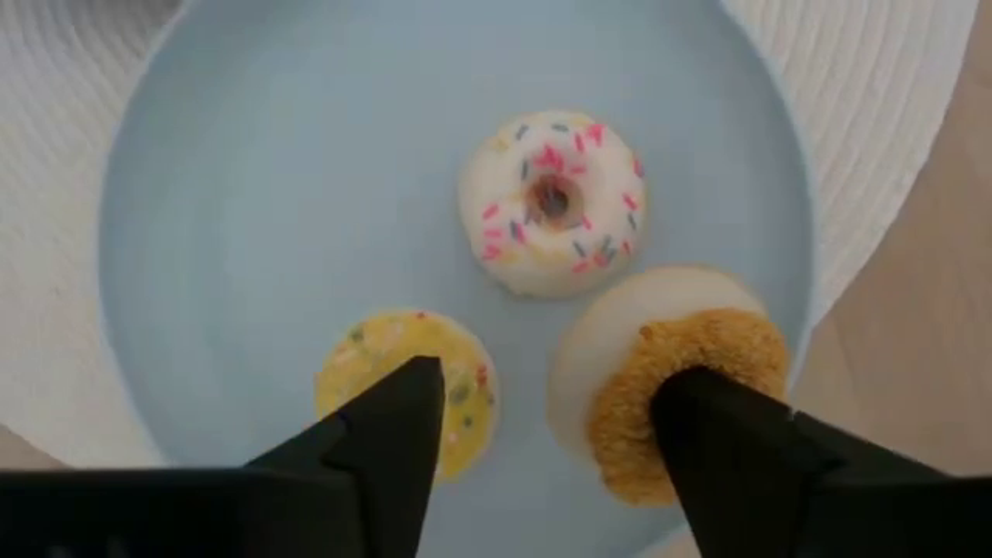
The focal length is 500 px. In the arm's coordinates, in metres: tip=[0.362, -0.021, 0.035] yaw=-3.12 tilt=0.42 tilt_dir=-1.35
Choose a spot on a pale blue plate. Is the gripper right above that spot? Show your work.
Pale blue plate: pixel (265, 202)
Where the gripper would land: (545, 367)
Offset right in the image ≈ -0.080 m
Offset up in the image ≈ 0.043 m
Image right, in the arm's axes = (cos(yaw), sin(yaw)) = (cos(-3.12), sin(-3.12)) = (-1.000, -0.022)
Image up, in the arm's axes = (-sin(yaw), cos(yaw)) = (0.022, -1.000)
Move = offset right * image right + offset up * image up = -0.080 * (-1.000, -0.022) + 0.043 * (0.022, -1.000) = (0.081, -0.041) m
Target = tip + move = (0.362, -0.021) + (0.081, -0.041) = (0.443, -0.062) m
Distance to move = sqrt(0.081^2 + (-0.041)^2) = 0.091 m
Lined up (within 0.02 m)? 0.091 >= 0.02, so no
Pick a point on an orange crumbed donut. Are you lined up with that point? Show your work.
Orange crumbed donut: pixel (622, 442)
Where the gripper would land: (545, 367)
Offset right in the image ≈ 0.015 m
Offset up in the image ≈ -0.012 m
Image right, in the arm's axes = (cos(yaw), sin(yaw)) = (cos(-3.12), sin(-3.12)) = (-1.000, -0.022)
Image up, in the arm's axes = (-sin(yaw), cos(yaw)) = (0.022, -1.000)
Move = offset right * image right + offset up * image up = 0.015 * (-1.000, -0.022) + (-0.012) * (0.022, -1.000) = (-0.015, 0.012) m
Target = tip + move = (0.362, -0.021) + (-0.015, 0.012) = (0.347, -0.009) m
Distance to move = sqrt((-0.015)^2 + 0.012^2) = 0.019 m
Lined up (within 0.02 m)? 0.019 < 0.02, so yes
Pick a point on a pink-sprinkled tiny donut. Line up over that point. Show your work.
Pink-sprinkled tiny donut: pixel (552, 202)
Where the gripper would land: (545, 367)
Offset right in the image ≈ 0.002 m
Offset up in the image ≈ 0.040 m
Image right, in the arm's axes = (cos(yaw), sin(yaw)) = (cos(-3.12), sin(-3.12)) = (-1.000, -0.022)
Image up, in the arm's axes = (-sin(yaw), cos(yaw)) = (0.022, -1.000)
Move = offset right * image right + offset up * image up = 0.002 * (-1.000, -0.022) + 0.040 * (0.022, -1.000) = (-0.001, -0.040) m
Target = tip + move = (0.362, -0.021) + (-0.001, -0.040) = (0.361, -0.061) m
Distance to move = sqrt((-0.001)^2 + (-0.040)^2) = 0.040 m
Lined up before the move (within 0.02 m)? 0.040 >= 0.02, so no
